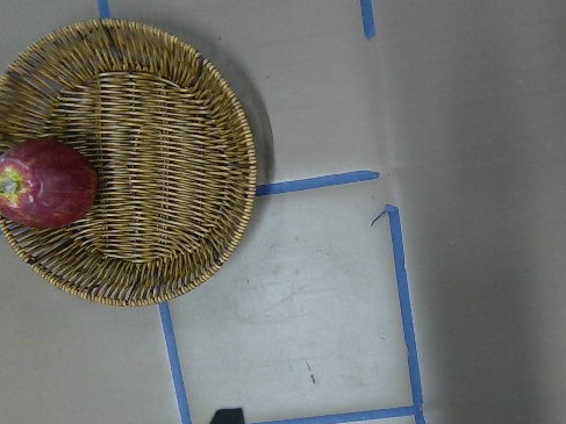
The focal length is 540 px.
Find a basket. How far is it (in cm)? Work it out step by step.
Location: (153, 178)
Endpoints: (82, 22), (158, 302)
Size in the image = sqrt((158 - 82)^2 + (302 - 22)^2) = 290 px
Actual size: about 25.0 cm
Depth = focal length * actual size / size in the image = 540 * 25.0 / 290 = 46.6 cm
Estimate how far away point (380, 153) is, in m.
0.494
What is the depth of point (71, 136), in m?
0.494
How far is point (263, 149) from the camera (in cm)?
49.8
